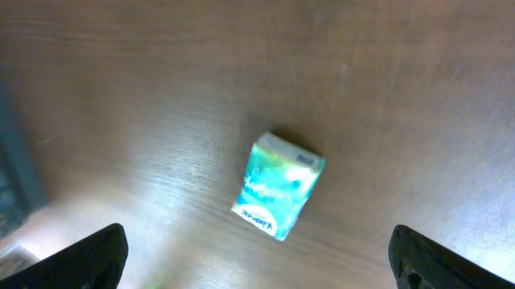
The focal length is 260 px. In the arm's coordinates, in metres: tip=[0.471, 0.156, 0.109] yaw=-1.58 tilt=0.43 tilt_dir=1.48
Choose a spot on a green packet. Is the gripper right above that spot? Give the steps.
Green packet: at (285, 168)
Where the gripper would land: (322, 136)
Gap right in the image: about -0.019 m
Gap up in the image: about -0.017 m
Image right, in the arm's axes = (cos(yaw), sin(yaw)) = (cos(-1.58), sin(-1.58)) = (-0.009, -1.000)
Image up, in the arm's axes = (-sin(yaw), cos(yaw)) = (1.000, -0.009)
Move = gap right * image right + gap up * image up = -0.019 * (-0.009, -1.000) + (-0.017) * (1.000, -0.009) = (-0.017, 0.019) m
New position = tip + move = (0.471, 0.156) + (-0.017, 0.019) = (0.454, 0.175) m
Length of the move = sqrt((-0.017)^2 + 0.019^2) = 0.025 m
Lined up (within 0.02 m)? 0.025 >= 0.02, so no
